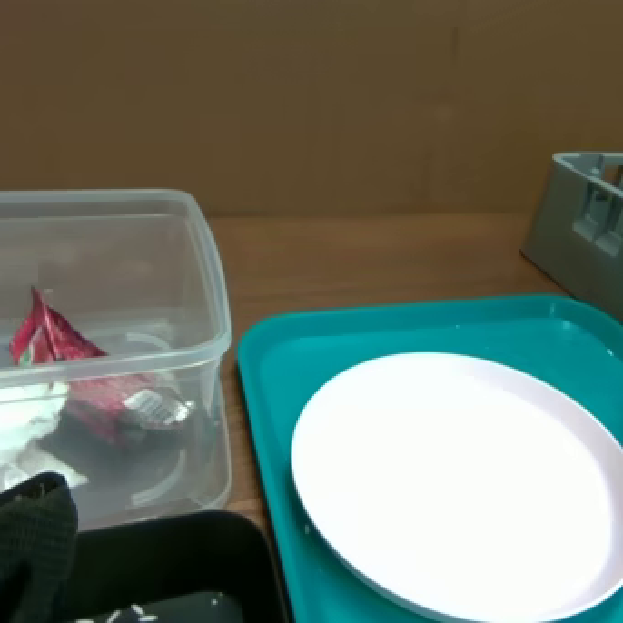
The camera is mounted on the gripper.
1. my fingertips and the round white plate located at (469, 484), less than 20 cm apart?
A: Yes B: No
B
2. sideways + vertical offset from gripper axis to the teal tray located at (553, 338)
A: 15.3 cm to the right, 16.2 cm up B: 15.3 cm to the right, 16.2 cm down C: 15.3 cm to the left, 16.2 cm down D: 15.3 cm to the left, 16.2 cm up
B
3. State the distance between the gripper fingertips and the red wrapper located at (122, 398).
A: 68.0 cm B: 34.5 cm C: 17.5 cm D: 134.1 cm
C
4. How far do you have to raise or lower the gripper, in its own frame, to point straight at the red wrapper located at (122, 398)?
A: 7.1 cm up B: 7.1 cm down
B
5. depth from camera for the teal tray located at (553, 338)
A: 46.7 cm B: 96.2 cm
A
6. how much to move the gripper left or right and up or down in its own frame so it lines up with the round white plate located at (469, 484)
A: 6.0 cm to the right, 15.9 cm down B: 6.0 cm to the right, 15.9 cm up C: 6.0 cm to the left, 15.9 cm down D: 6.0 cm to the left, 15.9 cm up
A
